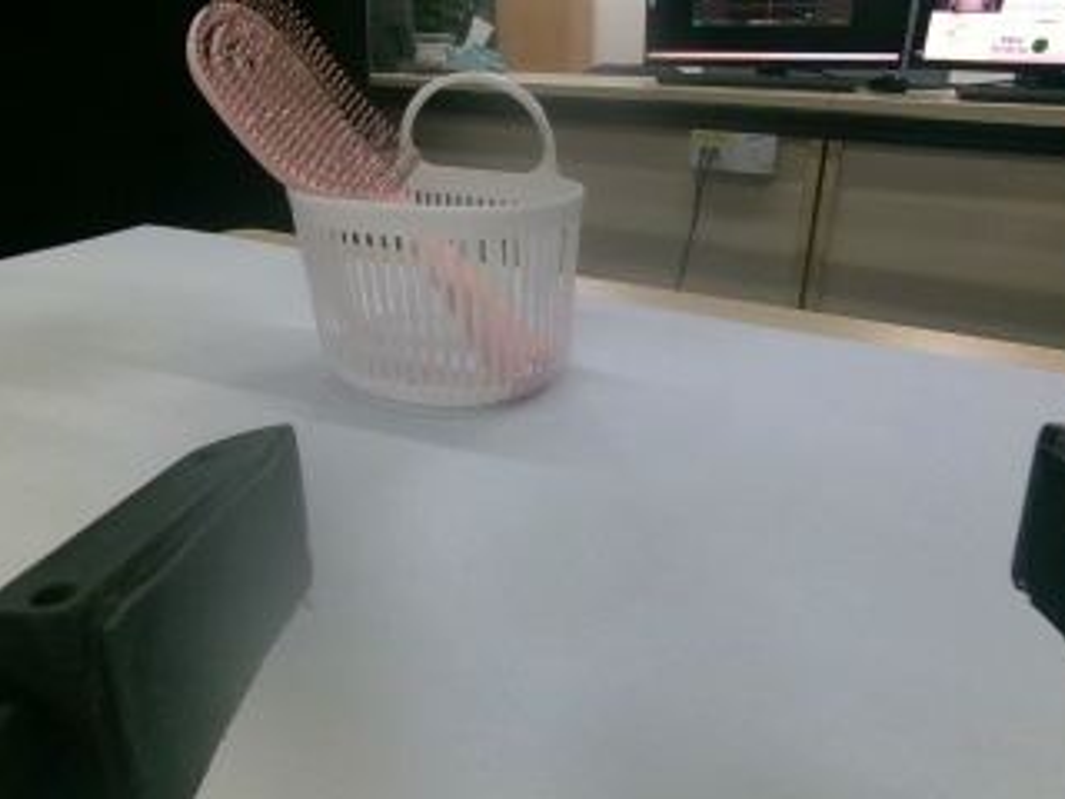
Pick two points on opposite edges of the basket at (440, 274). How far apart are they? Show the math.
True span ≈ 12.8 cm
Opposite edges: (306, 275), (579, 215)
Span in the image = sqrt((579 - 306)^2 + (275 - 215)^2) = 280 px
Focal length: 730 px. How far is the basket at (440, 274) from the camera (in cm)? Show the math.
Depth = focal length * true span / span in the image = 730 * 12.8 / 280 = 33.4 cm
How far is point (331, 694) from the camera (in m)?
0.194
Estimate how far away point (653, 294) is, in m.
0.563
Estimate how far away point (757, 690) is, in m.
0.195
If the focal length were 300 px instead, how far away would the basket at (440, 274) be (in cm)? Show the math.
Depth = focal length * true span / span in the image = 300 * 12.8 / 280 = 13.7 cm
